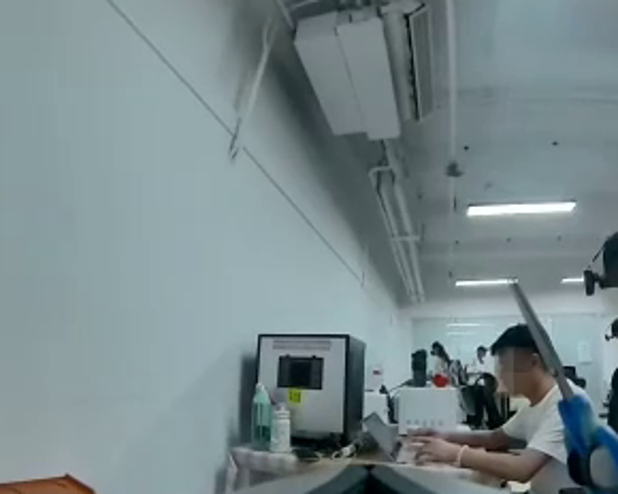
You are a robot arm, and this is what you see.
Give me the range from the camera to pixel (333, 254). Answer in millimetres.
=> 2910 millimetres.
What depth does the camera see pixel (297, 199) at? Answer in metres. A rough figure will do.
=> 2.24 metres.
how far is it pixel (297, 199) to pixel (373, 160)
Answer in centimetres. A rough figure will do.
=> 206 centimetres.
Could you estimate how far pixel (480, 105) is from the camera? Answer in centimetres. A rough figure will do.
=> 288 centimetres.
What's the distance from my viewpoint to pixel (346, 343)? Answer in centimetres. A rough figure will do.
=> 126 centimetres.
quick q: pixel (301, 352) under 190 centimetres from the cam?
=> Yes.
